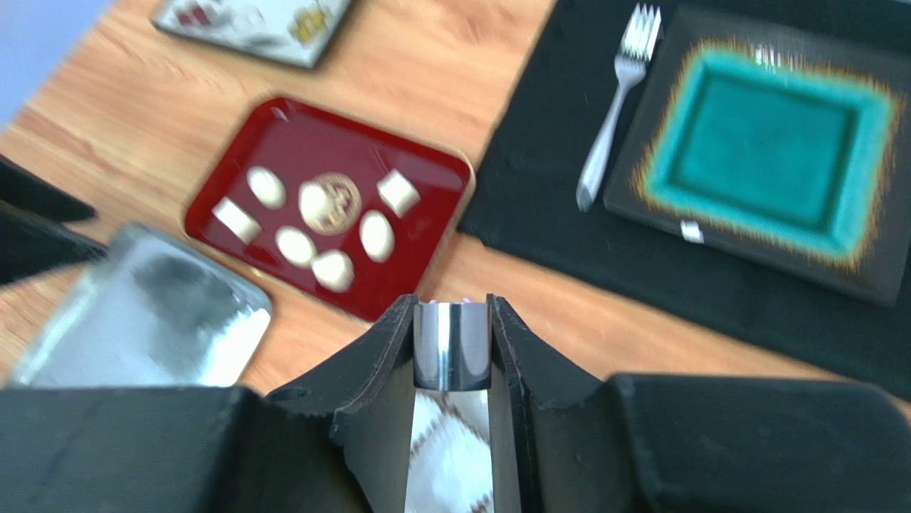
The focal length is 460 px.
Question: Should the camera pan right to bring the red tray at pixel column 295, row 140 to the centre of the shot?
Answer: no

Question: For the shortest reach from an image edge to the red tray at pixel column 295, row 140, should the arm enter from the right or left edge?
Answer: left

